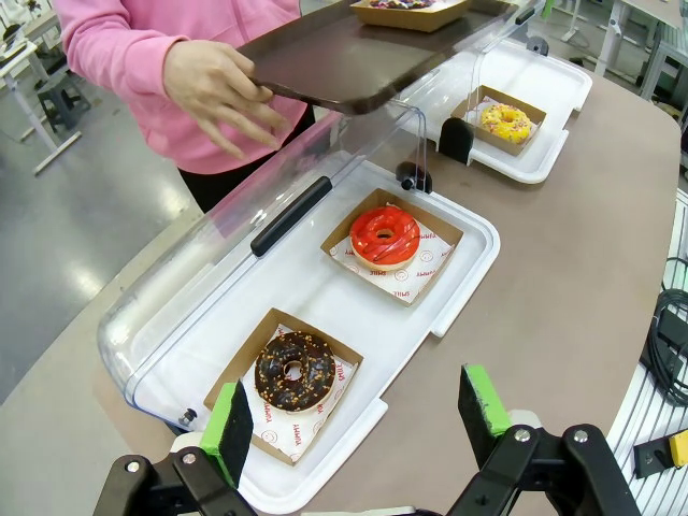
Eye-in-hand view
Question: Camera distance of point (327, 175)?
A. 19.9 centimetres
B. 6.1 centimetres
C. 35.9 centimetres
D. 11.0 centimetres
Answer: C

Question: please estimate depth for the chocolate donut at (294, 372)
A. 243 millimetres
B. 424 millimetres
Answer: B

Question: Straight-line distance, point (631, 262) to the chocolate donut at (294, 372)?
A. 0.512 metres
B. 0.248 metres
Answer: A

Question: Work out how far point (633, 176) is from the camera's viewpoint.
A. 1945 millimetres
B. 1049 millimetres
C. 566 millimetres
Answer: C

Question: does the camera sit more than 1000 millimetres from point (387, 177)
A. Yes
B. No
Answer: B

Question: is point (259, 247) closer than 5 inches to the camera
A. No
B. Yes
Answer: A

